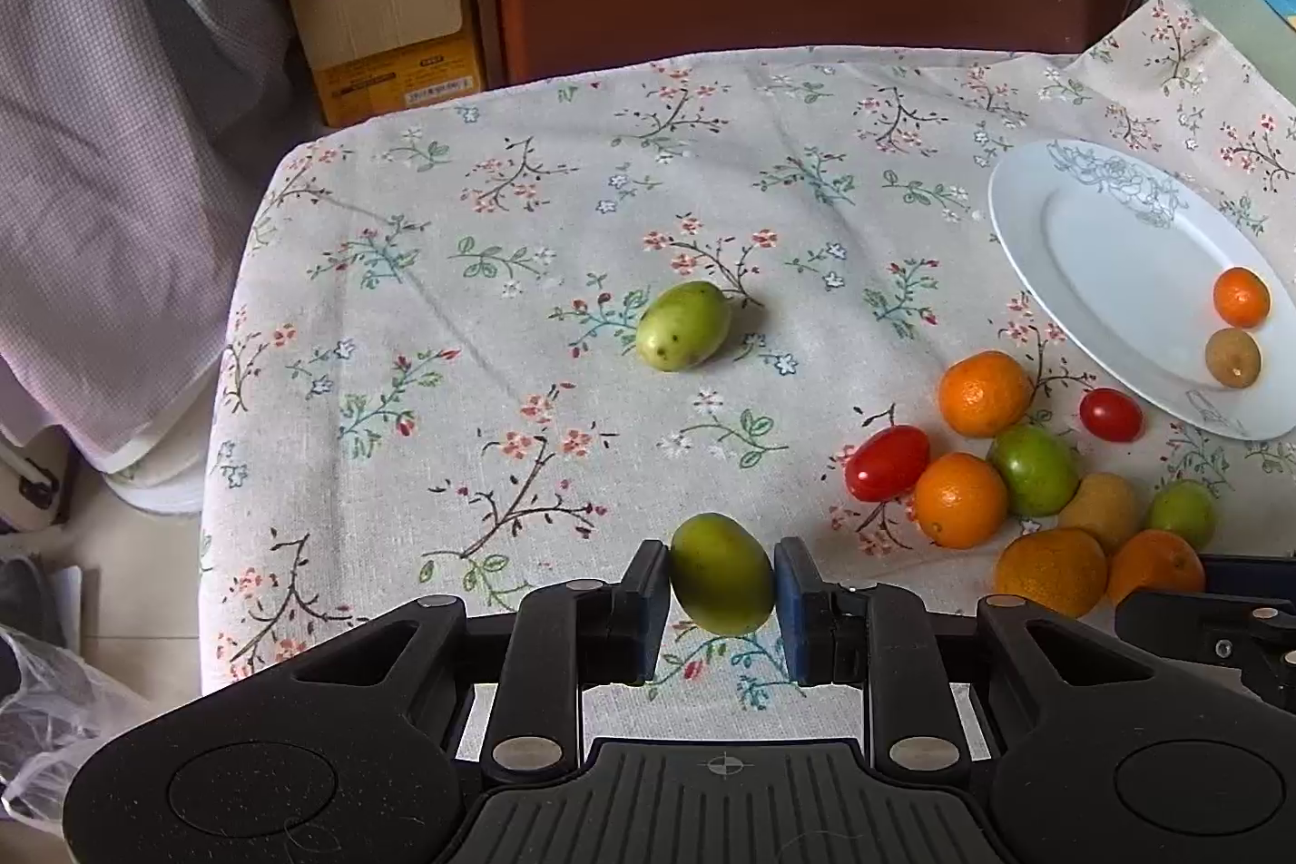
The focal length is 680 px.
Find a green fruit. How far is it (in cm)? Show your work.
Pixel: (721, 573)
Endpoints: (713, 513), (729, 636)
Span in pixels = √((729 - 713)² + (636 - 513)²) = 124 px
True span ≈ 2.7 cm
Depth = focal length · true span / span in pixels = 680 · 2.7 / 124 = 14.8 cm
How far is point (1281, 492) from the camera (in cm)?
22.4
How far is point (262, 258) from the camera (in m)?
0.251
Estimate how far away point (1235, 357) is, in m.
0.237
